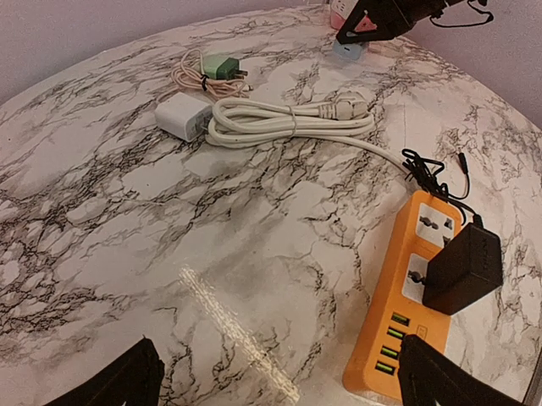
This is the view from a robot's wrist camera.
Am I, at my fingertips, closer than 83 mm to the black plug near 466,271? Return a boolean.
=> False
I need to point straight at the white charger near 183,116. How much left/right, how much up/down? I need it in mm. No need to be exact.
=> 86 mm left; 63 mm up
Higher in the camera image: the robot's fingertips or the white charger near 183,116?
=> The white charger near 183,116
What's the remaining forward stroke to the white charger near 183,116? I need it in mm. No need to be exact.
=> Approx. 194 mm
